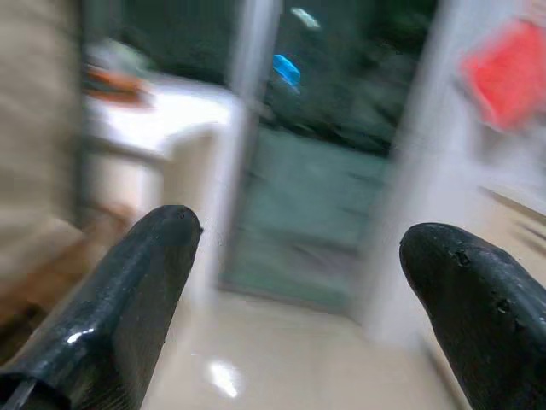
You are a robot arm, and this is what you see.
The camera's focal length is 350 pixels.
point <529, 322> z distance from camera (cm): 5.9
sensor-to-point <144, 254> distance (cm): 7.0
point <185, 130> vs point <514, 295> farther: point <185, 130>
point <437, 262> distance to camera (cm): 8.4
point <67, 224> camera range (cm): 54.1
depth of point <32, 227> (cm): 46.9
